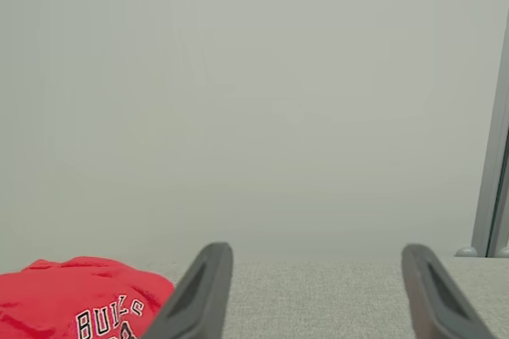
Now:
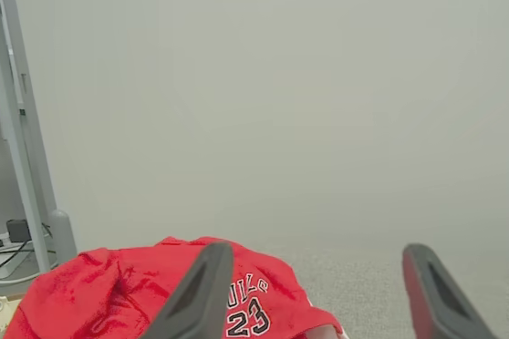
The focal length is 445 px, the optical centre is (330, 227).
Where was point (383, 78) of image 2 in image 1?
[279, 78]
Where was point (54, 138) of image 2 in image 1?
out of view
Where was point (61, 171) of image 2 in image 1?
out of view
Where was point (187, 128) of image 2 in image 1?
[75, 137]
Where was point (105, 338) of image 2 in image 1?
out of view
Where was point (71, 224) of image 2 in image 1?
out of view
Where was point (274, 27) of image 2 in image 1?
[160, 27]
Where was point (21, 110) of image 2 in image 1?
out of view
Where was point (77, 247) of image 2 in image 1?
out of view
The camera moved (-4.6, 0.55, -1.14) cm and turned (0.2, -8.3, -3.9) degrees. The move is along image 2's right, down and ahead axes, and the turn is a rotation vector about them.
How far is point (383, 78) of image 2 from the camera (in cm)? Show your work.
Match in image 1: (279, 78)
Lens distortion: small
Without the rotation = (279, 78) rotated by (-0.2, 8.3, 3.9) degrees = (354, 79)
Shift in x = 354 − 383 = -29 px
Pixels from centre = 354 − 330 = 24 px
Depth = (focal length × move right − pixels from centre × move ahead) ÷ shift = (445 × (-4.6) − 24 × (-1.14)) ÷ (-29) = (-2047 − (-27.36)) ÷ (-29) = -2019.64 ÷ (-29) = 69.6 cm
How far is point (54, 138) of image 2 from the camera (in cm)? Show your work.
Match in image 1: out of view, so can't triangulate
Estimated depth ≈ 84.1 cm
